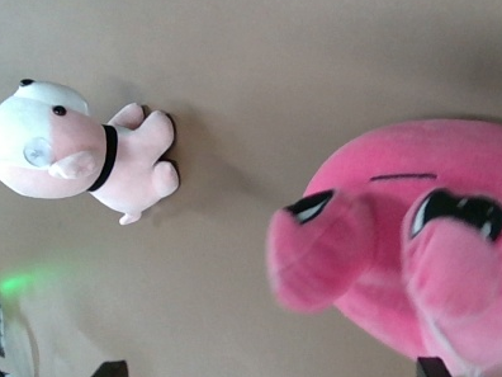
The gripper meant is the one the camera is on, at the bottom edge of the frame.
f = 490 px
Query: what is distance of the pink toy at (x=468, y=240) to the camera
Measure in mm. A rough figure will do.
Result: roughly 221 millimetres
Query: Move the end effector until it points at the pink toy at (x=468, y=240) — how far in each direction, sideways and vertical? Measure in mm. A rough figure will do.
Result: 85 millimetres right / 29 millimetres up
